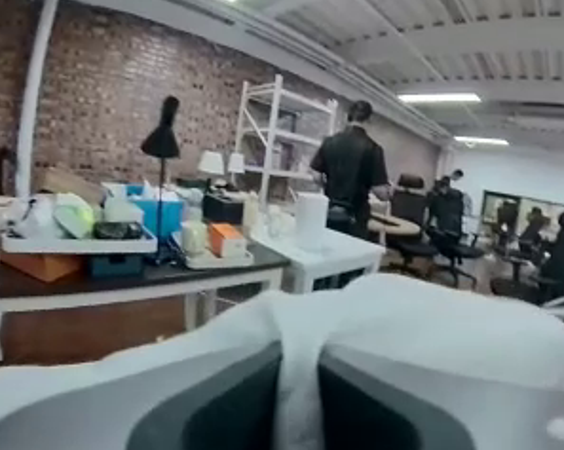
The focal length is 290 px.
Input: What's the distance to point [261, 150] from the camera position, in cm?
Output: ~341.1 centimetres
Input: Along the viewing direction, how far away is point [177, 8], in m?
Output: ~2.392 metres
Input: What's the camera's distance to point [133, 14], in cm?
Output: ~217.6 centimetres
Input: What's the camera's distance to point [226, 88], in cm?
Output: ~302.0 centimetres
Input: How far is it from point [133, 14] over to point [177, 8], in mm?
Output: ~463 millimetres
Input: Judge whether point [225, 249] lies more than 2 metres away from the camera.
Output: No
